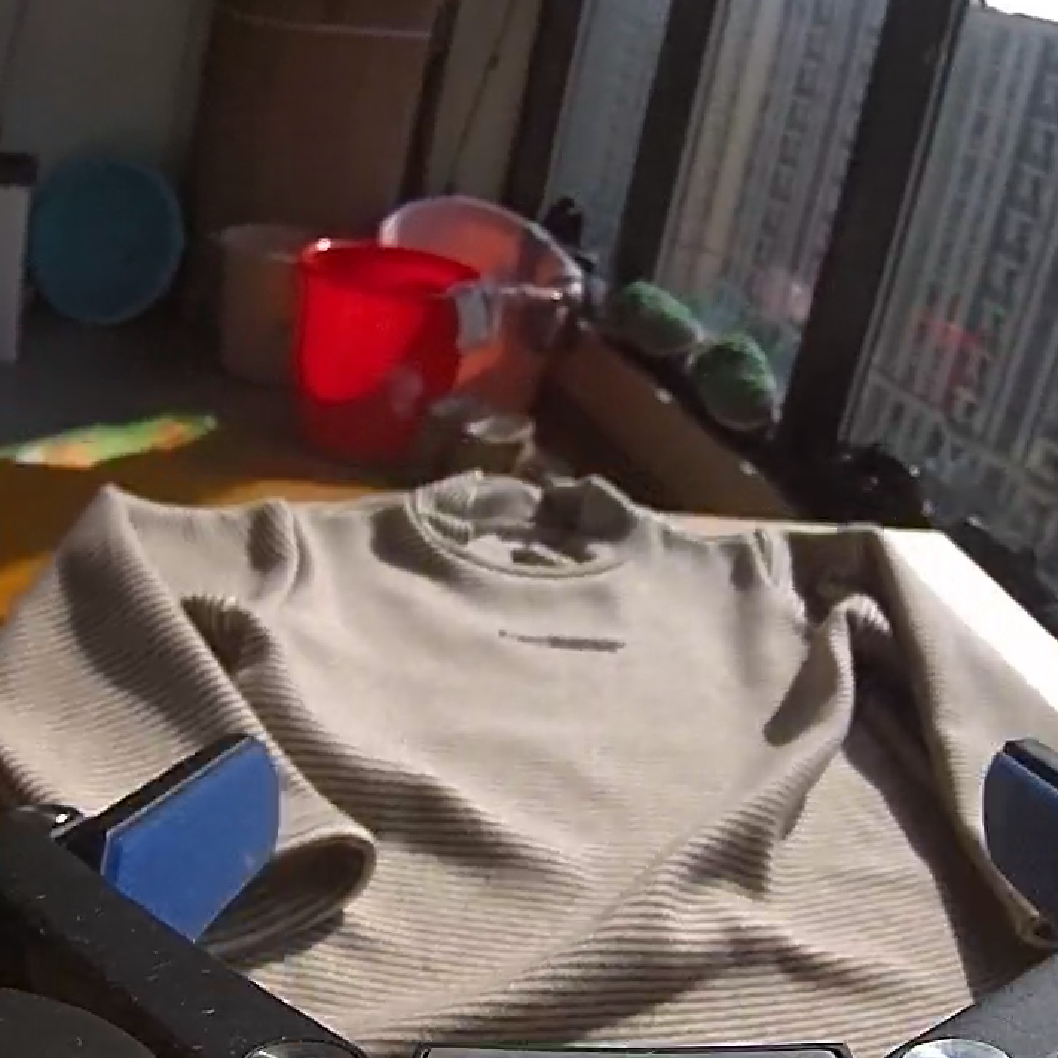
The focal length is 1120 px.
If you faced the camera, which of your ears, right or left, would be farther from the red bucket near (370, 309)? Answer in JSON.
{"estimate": "left"}
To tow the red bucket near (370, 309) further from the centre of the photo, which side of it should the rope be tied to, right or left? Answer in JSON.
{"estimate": "left"}
